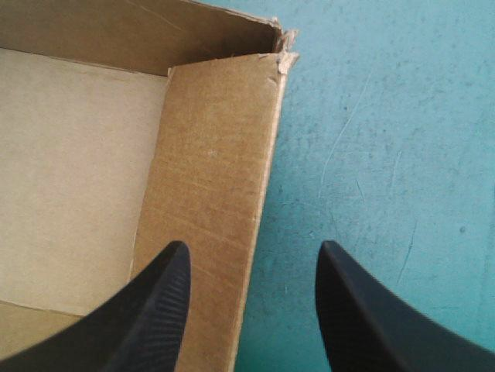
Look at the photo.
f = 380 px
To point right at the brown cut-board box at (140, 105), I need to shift 7.8 cm to the left and 1.8 cm up.
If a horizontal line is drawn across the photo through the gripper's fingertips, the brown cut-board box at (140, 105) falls above it.
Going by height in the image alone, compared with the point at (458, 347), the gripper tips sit higher.
